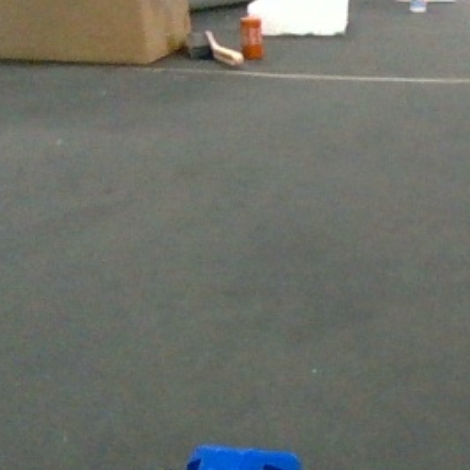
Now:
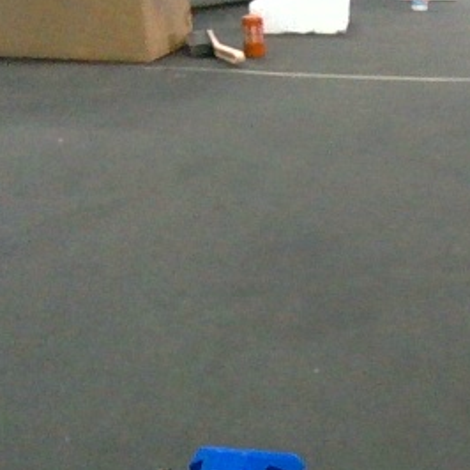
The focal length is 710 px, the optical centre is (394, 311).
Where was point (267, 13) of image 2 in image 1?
[266, 14]
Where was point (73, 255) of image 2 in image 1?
[71, 256]
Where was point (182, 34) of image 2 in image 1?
[181, 36]
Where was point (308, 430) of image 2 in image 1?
[306, 429]
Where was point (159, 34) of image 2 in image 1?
[158, 36]
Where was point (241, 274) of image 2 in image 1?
[239, 275]
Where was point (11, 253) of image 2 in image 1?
[9, 254]
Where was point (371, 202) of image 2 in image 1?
[370, 203]
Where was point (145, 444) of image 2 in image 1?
[143, 444]
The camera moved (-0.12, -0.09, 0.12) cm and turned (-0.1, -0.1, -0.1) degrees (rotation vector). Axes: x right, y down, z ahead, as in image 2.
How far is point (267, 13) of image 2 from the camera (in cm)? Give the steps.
In image 1: (266, 14)
Lens distortion: small
Corrected for the turn = (266, 14) rotated by (0.1, 0.1, 0.1) degrees = (268, 12)
Shift in x = 268 - 267 = 1 px, too small to triangulate
Estimated depth: about 182.2 cm
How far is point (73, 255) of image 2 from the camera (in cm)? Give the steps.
In image 1: (71, 256)
Lens distortion: small
Corrected for the turn = (71, 256) rotated by (0.1, 0.1, 0.1) degrees = (73, 254)
Shift in y = 254 - 255 = -1 px, too small to triangulate
Estimated depth: about 66.2 cm
